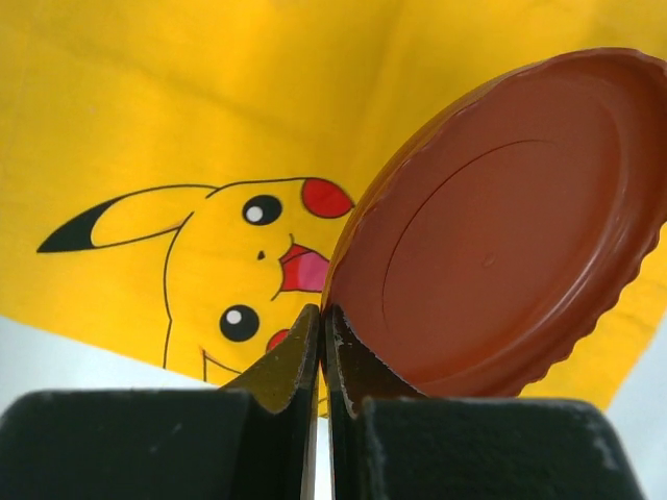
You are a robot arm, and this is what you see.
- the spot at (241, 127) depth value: 27.4cm
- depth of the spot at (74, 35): 25.2cm
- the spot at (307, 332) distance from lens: 11.1cm
